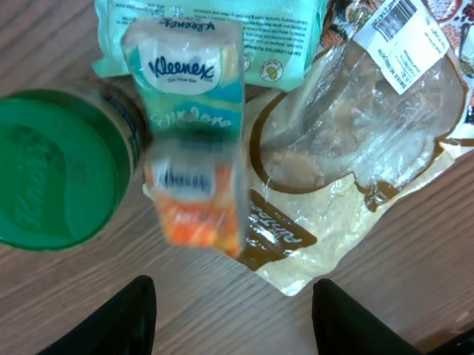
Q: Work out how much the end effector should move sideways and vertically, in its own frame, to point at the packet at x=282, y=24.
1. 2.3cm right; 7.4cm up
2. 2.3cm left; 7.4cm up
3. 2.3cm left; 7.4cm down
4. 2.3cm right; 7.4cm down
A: 1
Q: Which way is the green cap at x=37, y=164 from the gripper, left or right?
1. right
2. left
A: 2
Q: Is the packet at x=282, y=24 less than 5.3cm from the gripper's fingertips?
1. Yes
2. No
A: 2
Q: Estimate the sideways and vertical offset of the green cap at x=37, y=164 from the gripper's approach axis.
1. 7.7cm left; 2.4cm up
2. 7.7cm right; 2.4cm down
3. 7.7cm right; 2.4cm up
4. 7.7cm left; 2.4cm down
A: 1
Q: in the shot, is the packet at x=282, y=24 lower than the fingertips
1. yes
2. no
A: 2
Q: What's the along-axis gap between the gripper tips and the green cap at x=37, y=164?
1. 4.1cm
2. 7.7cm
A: 1
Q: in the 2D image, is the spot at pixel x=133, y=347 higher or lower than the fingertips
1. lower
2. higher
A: 1
